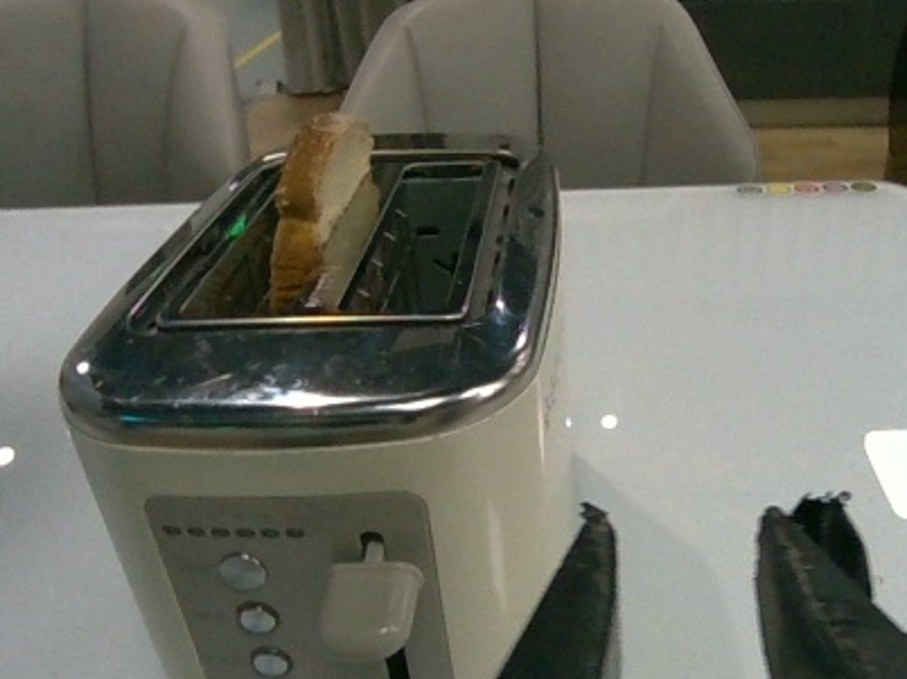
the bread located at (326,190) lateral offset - left: 10 cm
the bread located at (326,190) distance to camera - 34 cm
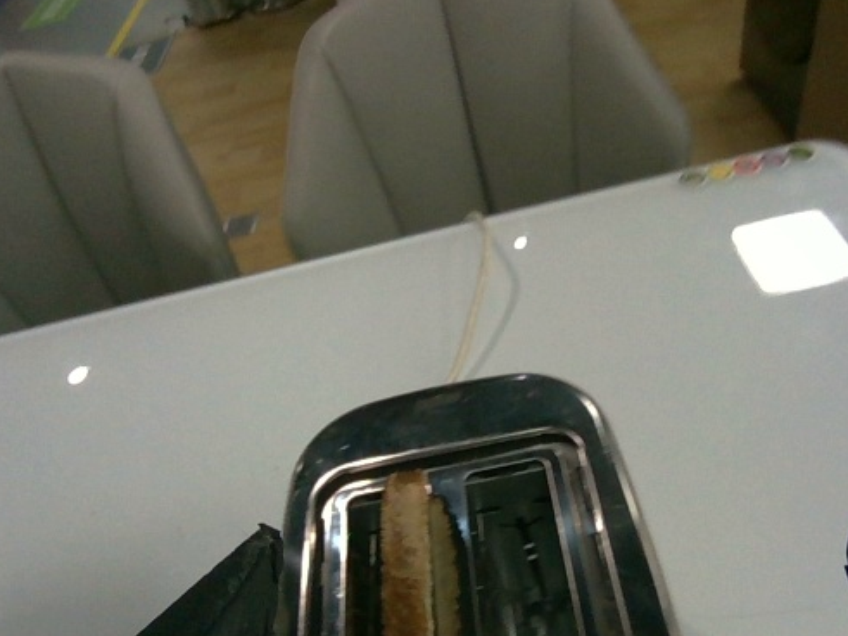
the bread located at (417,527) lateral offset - left: 3 cm
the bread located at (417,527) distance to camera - 25 cm
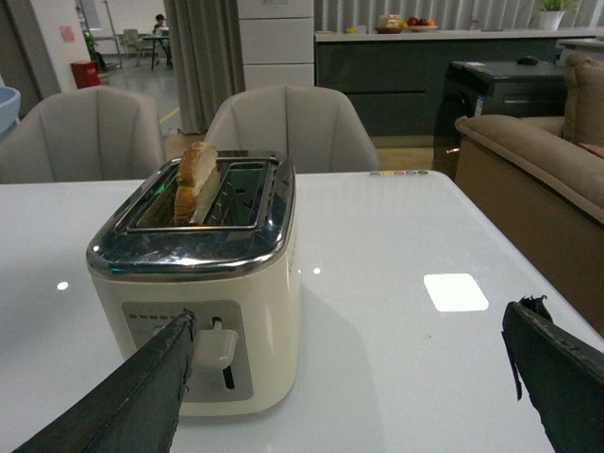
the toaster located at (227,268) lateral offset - left: 6 cm
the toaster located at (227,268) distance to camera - 25 cm
